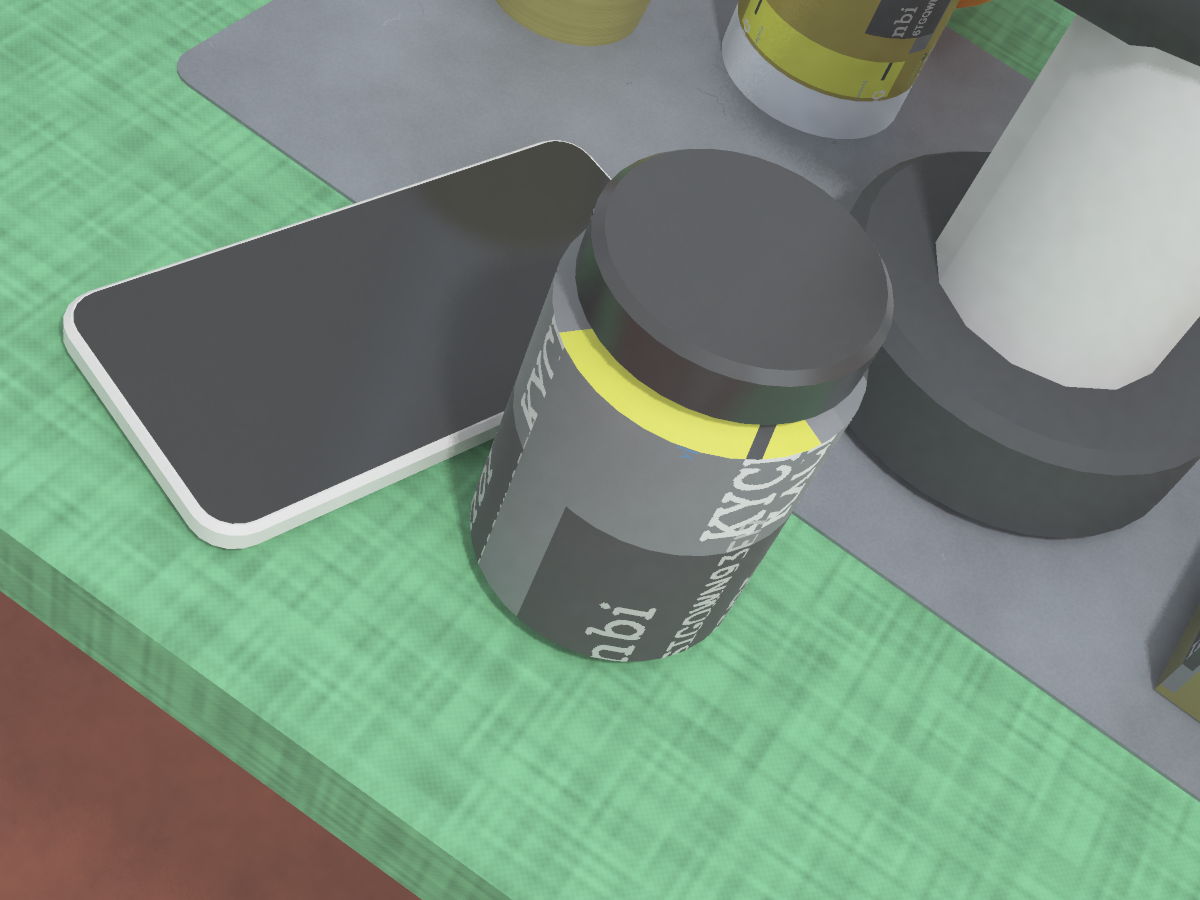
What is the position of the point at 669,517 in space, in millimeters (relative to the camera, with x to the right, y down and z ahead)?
(13, 13, 308)

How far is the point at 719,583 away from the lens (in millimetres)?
333

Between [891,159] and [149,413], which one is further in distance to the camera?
[891,159]

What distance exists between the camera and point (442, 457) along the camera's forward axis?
1.219 ft

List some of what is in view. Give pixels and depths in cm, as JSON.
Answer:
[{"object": "phone", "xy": [335, 342], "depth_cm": 37.7}]

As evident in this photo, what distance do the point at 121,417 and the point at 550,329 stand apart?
0.11m

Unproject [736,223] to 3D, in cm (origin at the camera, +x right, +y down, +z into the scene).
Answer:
(2.5, -4.2, 30.2)

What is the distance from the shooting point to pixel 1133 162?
34.9cm

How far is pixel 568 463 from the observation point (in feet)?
1.02

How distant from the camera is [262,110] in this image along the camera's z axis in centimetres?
42.8

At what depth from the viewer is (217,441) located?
0.35 m

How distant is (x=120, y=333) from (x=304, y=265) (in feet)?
0.16

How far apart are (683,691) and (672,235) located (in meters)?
0.11

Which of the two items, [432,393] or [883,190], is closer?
[432,393]

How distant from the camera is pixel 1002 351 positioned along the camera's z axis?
39.6 cm

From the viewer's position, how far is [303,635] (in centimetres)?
33.9

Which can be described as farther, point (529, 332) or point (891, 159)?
point (891, 159)

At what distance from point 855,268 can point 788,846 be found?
4.83 inches
